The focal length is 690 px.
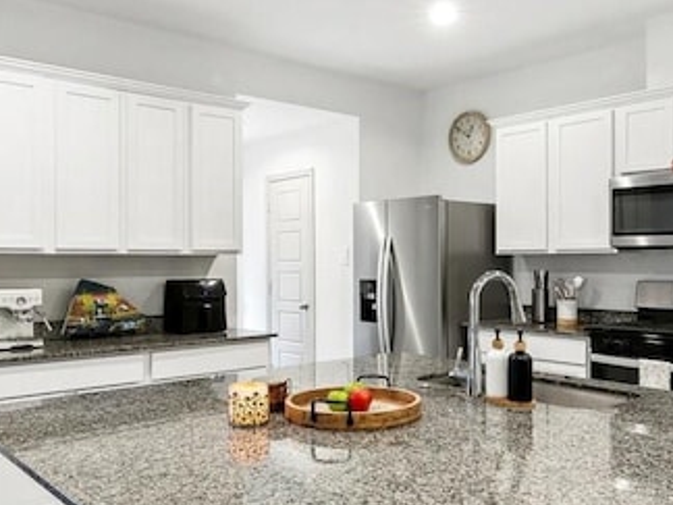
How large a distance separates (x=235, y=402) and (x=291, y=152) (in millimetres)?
4670

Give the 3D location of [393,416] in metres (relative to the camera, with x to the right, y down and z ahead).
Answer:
(0.15, 0.41, 1.73)

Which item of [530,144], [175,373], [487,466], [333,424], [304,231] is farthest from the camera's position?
[304,231]

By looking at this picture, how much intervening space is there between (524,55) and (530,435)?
3.77 metres

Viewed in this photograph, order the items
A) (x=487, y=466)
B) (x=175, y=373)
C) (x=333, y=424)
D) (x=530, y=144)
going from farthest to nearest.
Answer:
(x=530, y=144)
(x=175, y=373)
(x=333, y=424)
(x=487, y=466)

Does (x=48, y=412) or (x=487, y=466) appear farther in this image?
(x=48, y=412)

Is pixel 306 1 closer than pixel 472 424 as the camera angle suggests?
No

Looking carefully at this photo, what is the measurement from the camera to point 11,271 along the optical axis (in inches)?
149

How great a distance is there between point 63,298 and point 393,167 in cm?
280

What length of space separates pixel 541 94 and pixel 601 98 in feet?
2.29

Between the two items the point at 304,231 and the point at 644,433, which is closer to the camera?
the point at 644,433

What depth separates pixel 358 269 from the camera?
5176 millimetres

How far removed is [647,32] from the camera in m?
4.11

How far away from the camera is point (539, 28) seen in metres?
4.25

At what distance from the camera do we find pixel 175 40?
4.44m

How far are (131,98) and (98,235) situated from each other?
79 centimetres

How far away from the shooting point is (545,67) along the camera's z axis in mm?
4978

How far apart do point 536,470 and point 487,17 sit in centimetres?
333

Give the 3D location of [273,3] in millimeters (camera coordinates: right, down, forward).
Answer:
(-348, -1395, 3900)

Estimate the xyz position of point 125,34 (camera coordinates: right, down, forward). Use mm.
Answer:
(-1261, -1313, 4235)

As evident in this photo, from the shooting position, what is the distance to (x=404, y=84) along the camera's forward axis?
18.4ft

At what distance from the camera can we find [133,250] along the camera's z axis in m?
3.91

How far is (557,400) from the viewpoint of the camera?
2214mm
